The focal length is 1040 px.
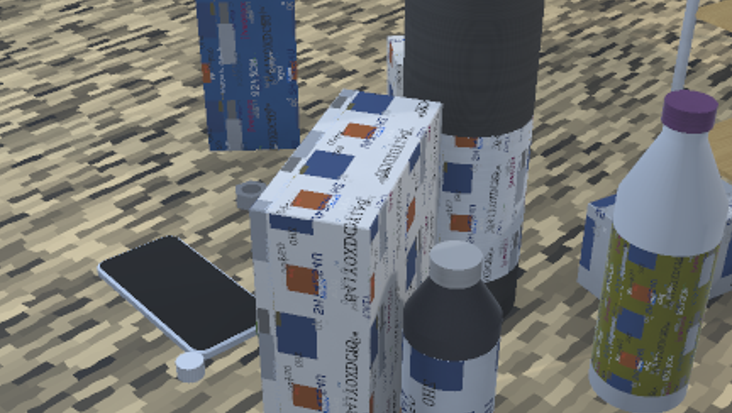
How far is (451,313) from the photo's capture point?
581mm

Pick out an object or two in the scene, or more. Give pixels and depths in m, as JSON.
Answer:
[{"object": "bottle", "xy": [449, 356], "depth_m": 0.586}, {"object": "box", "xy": [343, 278], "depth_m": 0.541}, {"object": "phone", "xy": [183, 295], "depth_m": 0.762}]

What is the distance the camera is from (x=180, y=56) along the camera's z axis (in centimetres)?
115.1

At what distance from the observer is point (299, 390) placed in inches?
23.28

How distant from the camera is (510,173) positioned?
2.240ft

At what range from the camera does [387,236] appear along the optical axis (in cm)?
55.7

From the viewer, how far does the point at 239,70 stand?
0.926 metres

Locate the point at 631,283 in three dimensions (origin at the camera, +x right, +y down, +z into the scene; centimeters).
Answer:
(16.1, 4.7, 62.0)

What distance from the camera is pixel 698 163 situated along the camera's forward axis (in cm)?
58.5

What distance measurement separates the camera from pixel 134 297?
760mm

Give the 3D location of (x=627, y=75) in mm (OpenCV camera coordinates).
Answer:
(284, -143, 1120)
